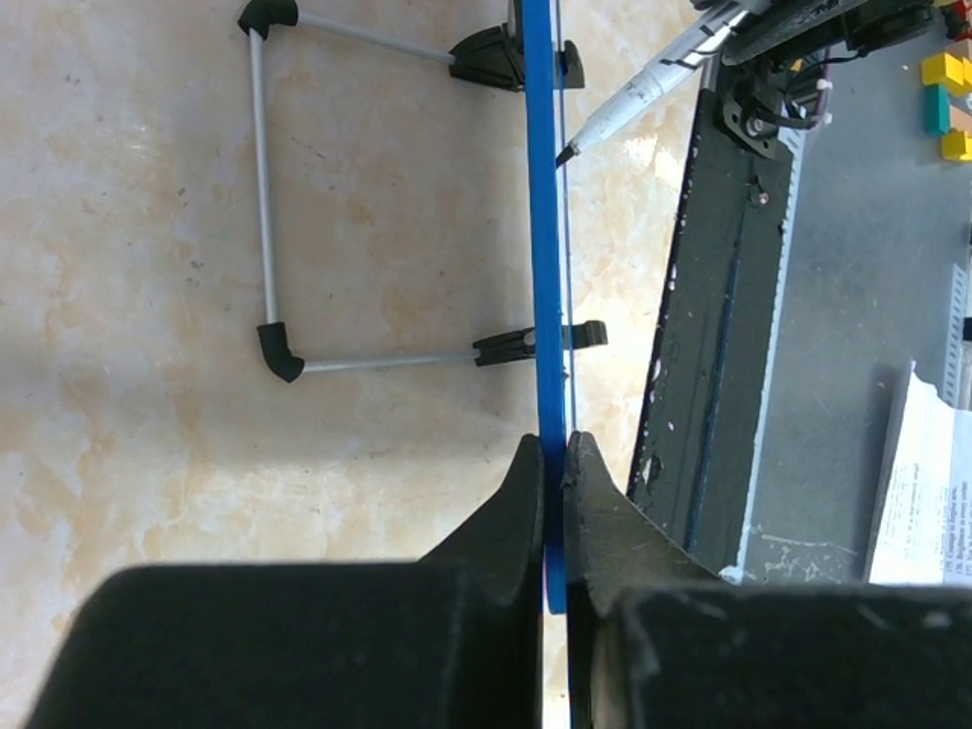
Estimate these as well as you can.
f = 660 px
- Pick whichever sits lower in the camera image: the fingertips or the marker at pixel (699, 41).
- the fingertips
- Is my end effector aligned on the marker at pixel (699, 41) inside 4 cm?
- no
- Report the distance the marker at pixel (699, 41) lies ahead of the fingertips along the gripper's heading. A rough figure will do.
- approximately 0.10 m
